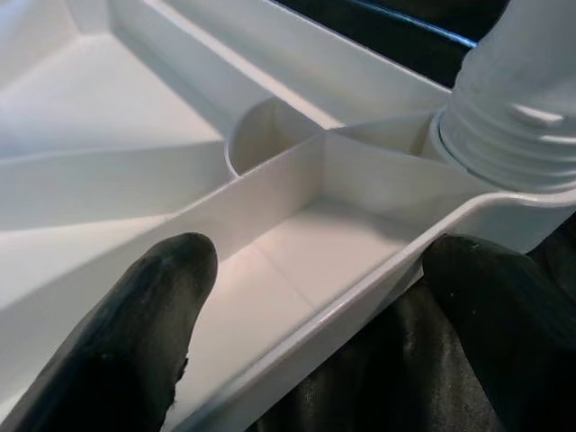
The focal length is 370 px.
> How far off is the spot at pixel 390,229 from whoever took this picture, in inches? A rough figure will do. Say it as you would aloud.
Five inches.
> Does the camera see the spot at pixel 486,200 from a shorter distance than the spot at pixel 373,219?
Yes.
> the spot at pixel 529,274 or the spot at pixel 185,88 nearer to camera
The spot at pixel 529,274.
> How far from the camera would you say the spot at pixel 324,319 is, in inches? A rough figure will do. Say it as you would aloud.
Three inches.
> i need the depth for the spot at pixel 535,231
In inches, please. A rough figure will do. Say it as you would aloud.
Four inches.
